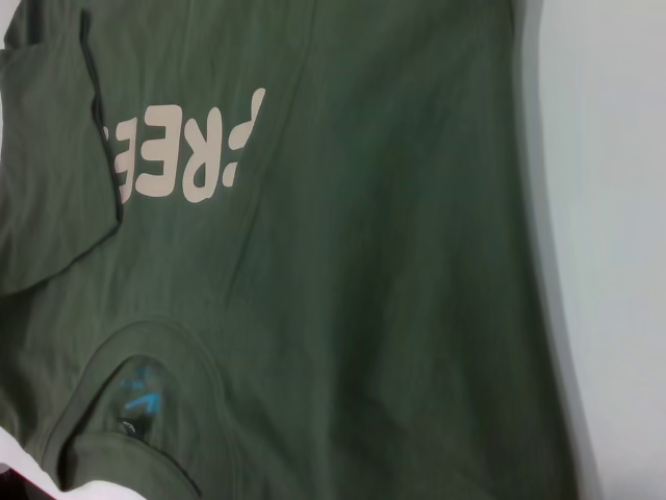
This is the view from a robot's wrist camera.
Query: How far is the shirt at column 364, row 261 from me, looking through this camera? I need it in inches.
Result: approximately 10.0 inches
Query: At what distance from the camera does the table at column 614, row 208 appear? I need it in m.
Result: approximately 0.197 meters
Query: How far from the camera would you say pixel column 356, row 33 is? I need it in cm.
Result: approximately 26.8 centimeters
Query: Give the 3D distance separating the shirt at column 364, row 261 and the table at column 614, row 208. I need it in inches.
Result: approximately 3.8 inches
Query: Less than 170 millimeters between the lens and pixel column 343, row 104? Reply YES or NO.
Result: NO
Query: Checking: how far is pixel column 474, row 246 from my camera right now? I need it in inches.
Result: approximately 8.9 inches
